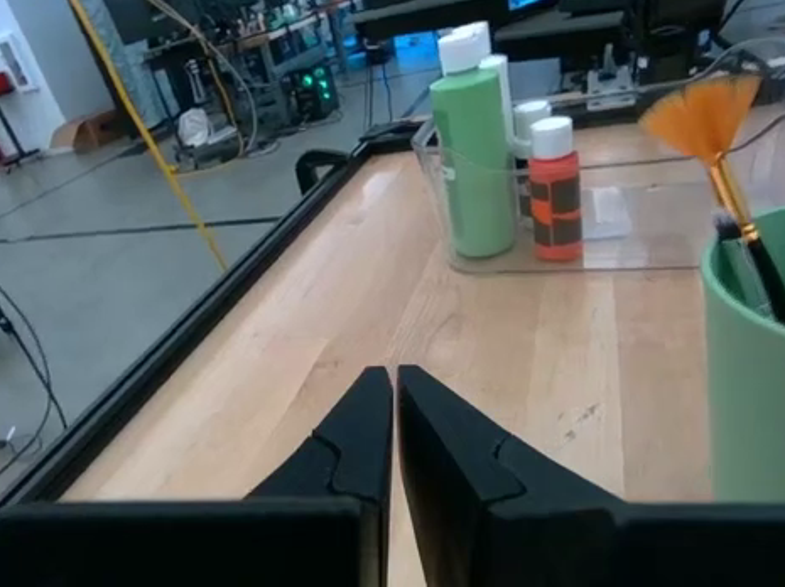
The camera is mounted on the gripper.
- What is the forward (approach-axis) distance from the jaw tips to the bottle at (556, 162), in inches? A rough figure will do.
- Still 11 in.
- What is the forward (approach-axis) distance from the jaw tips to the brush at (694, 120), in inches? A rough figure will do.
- Still 3 in.
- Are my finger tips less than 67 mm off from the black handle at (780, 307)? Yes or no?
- no
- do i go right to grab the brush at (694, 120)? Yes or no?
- yes
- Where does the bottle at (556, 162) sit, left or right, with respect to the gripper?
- Right, as far as I can tell.
